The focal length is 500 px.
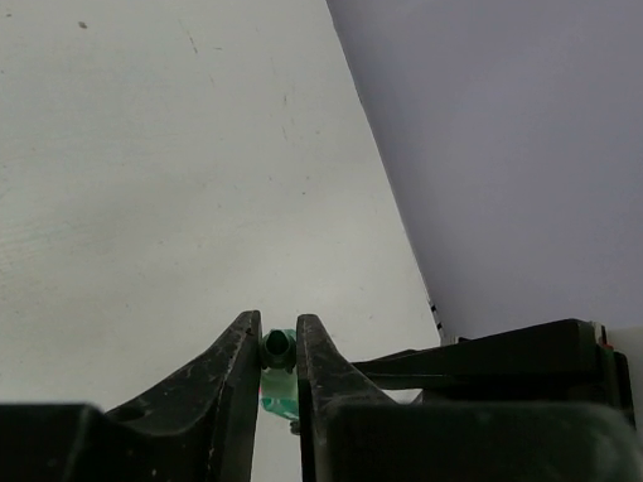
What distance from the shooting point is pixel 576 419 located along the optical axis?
0.034 metres

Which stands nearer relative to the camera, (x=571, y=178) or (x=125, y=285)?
(x=125, y=285)

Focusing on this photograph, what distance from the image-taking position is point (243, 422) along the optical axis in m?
0.102

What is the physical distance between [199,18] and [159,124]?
138 millimetres

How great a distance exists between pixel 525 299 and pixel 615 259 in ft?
0.416

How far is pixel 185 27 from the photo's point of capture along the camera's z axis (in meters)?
0.475

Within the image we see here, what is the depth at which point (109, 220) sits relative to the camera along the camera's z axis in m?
0.369

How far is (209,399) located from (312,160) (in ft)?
1.703

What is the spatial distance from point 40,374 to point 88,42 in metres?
0.258

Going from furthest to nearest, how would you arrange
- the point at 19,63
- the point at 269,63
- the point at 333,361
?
the point at 269,63 > the point at 19,63 > the point at 333,361

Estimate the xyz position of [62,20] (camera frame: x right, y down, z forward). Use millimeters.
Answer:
(-199, -168, 375)

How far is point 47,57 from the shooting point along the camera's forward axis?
0.359 meters

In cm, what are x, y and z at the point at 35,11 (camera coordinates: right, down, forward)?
(-21.1, -16.9, 36.0)

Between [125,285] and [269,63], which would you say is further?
[269,63]

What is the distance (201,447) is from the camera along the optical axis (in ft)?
0.195

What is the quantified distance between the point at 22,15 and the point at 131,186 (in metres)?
0.140

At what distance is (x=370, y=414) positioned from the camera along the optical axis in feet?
0.112

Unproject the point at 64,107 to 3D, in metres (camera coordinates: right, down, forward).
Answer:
(-0.191, -0.099, 0.362)

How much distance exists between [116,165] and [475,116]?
0.485 meters

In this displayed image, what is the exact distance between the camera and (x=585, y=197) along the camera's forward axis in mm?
640

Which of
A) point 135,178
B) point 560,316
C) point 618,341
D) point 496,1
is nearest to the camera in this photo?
point 618,341

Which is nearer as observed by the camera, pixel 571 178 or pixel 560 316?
pixel 571 178

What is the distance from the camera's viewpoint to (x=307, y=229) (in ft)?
1.805
